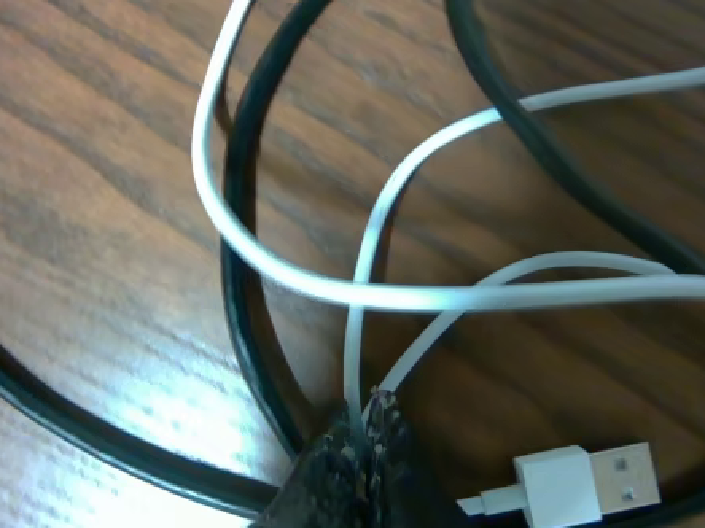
range to pixel column 115, row 407: 10.8 centimetres
pixel column 113, row 267 distance to camera: 10.9 centimetres
pixel column 556, row 380 camera depth: 10.6 centimetres
pixel column 462, row 215 camera distance: 10.7 centimetres
measured depth of pixel column 339, row 58: 10.9 centimetres
depth reading for pixel column 535, row 218: 10.7 centimetres
pixel column 27, row 81 camera range: 11.1 centimetres
